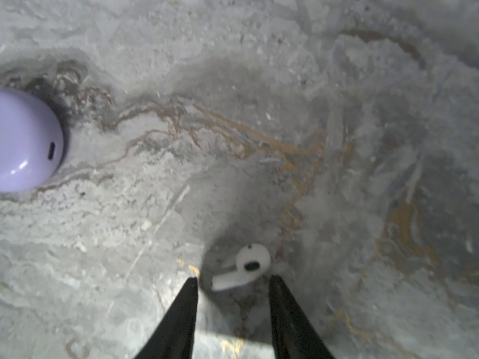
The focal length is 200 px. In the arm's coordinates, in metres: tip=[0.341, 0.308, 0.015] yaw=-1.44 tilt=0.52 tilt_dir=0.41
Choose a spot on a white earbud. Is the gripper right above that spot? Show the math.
White earbud: pixel (252, 258)
Spot straight below the gripper: (232, 286)
Error right in the image: about 0.010 m
Error up in the image: about 0.017 m
Image right, in the arm's axes = (cos(yaw), sin(yaw)) = (cos(-1.44), sin(-1.44)) = (0.130, -0.991)
Image up, in the arm's axes = (-sin(yaw), cos(yaw)) = (0.991, 0.130)
Move = error right * image right + error up * image up = 0.010 * (0.130, -0.991) + 0.017 * (0.991, 0.130) = (0.018, -0.008) m
Goal = tip + move = (0.341, 0.308) + (0.018, -0.008) = (0.359, 0.300) m
Length of the move = sqrt(0.018^2 + (-0.008)^2) = 0.01970 m
Lined up (within 0.02 m)? 0.01970 < 0.02, so yes
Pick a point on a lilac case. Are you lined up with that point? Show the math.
Lilac case: pixel (9, 130)
Spot straight below the gripper: (232, 286)
Error right in the image: about -0.106 m
Error up in the image: about 0.070 m
Image right, in the arm's axes = (cos(yaw), sin(yaw)) = (cos(-1.44), sin(-1.44)) = (0.130, -0.991)
Image up, in the arm's axes = (-sin(yaw), cos(yaw)) = (0.991, 0.130)
Move = error right * image right + error up * image up = -0.106 * (0.130, -0.991) + 0.070 * (0.991, 0.130) = (0.056, 0.114) m
Goal = tip + move = (0.341, 0.308) + (0.056, 0.114) = (0.397, 0.422) m
Length of the move = sqrt(0.056^2 + 0.114^2) = 0.127 m
Lined up (within 0.02 m)? 0.127 >= 0.02, so no
